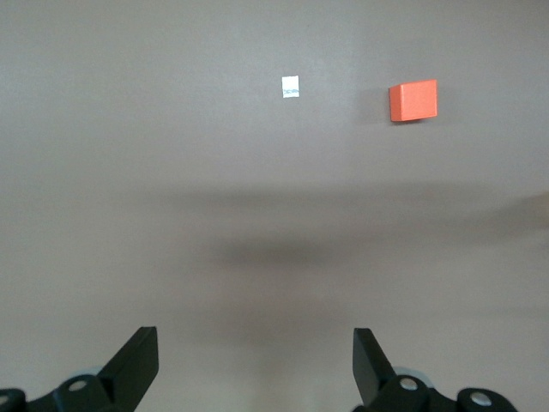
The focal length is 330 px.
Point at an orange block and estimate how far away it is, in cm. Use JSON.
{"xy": [413, 101], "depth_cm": 45.0}
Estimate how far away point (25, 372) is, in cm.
61.9
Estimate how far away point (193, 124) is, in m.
0.50
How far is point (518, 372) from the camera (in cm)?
60.9
